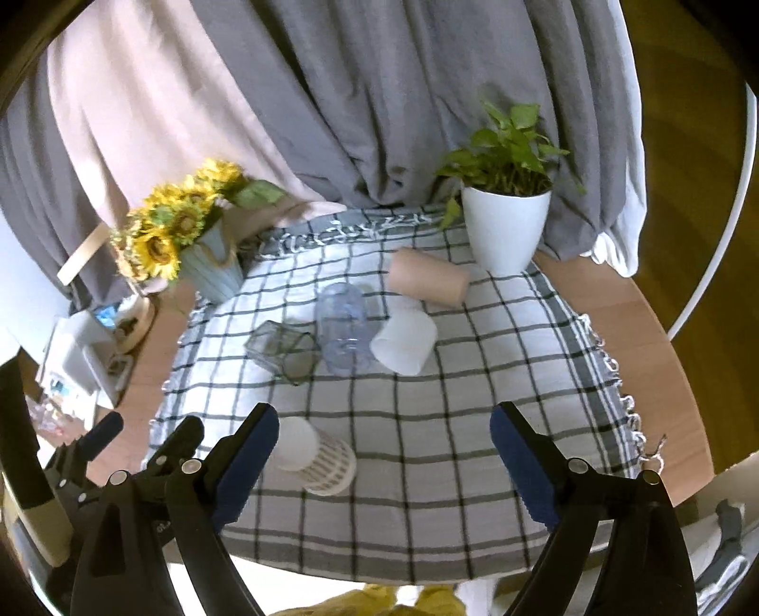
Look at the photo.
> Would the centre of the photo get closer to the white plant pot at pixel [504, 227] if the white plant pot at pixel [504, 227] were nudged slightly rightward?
No.
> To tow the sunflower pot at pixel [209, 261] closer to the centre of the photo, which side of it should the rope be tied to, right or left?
Right.
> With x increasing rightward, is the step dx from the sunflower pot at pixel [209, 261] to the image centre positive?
Yes.
